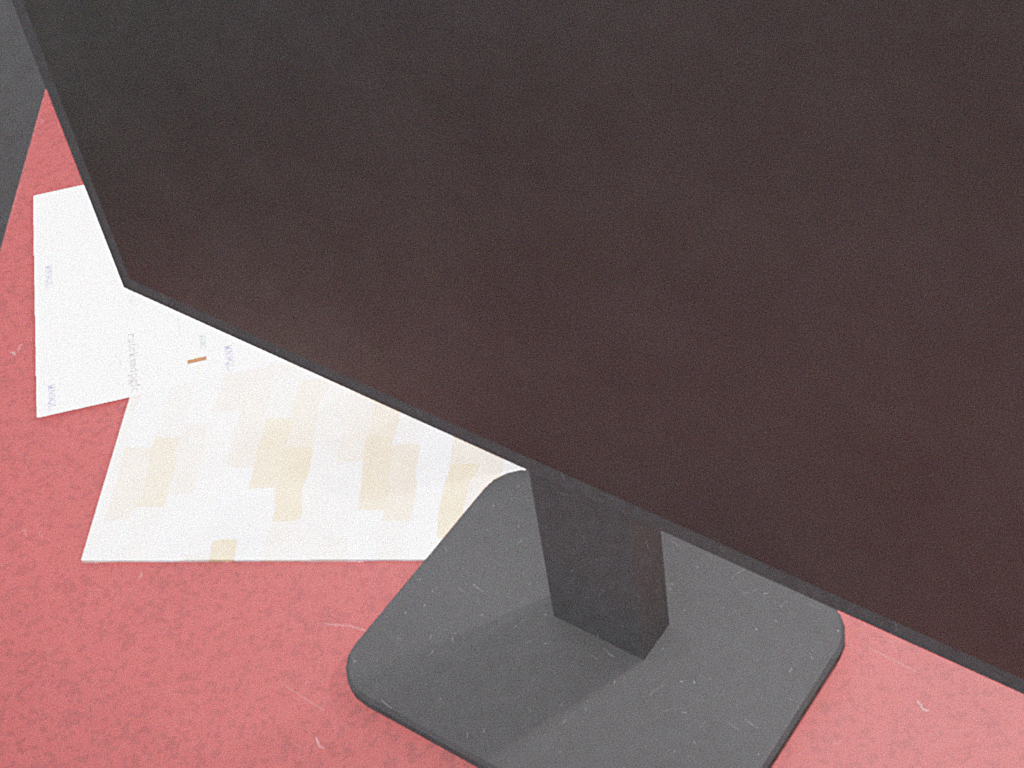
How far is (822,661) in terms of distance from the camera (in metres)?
0.895

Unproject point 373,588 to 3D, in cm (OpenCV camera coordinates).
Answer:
(-7.5, 11.1, 97.3)

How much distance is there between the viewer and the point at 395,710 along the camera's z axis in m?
0.905

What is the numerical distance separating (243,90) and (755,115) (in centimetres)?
25.5

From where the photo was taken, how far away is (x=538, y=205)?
0.682 meters

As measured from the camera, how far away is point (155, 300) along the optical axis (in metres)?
0.930

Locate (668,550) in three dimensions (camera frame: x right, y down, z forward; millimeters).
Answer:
(83, 89, 952)

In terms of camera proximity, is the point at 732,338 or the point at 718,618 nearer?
the point at 732,338

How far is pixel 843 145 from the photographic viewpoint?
568mm

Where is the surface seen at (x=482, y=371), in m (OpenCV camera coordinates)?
(-0.013, -0.006, 0.788)

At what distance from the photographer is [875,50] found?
1.752 ft

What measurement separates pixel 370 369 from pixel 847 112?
34.4 cm

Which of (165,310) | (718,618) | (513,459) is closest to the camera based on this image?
(513,459)

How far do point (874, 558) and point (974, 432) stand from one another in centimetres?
10.3

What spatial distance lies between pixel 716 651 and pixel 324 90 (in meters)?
0.364

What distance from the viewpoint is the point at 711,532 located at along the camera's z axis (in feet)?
2.523

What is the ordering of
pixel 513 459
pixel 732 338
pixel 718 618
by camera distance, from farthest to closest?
1. pixel 718 618
2. pixel 513 459
3. pixel 732 338

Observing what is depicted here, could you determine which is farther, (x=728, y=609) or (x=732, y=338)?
(x=728, y=609)

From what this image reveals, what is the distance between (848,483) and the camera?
2.258 ft

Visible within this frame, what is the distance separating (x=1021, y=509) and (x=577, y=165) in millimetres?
202

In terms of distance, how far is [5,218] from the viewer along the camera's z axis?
7.897ft

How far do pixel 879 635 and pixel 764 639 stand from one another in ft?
0.198

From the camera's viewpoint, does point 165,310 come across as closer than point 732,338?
No
